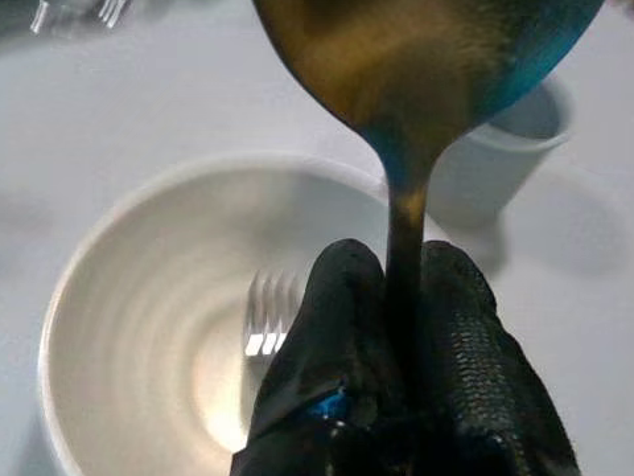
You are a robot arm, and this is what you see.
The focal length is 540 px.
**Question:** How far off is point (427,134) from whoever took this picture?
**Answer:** 8.9 centimetres

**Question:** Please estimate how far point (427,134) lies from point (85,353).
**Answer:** 14.7 centimetres

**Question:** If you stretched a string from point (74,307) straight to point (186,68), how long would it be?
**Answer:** 19.7 centimetres

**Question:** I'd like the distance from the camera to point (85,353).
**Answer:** 18.4 centimetres

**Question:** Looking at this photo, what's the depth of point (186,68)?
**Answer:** 33.3 centimetres

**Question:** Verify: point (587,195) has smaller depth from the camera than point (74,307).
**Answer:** No

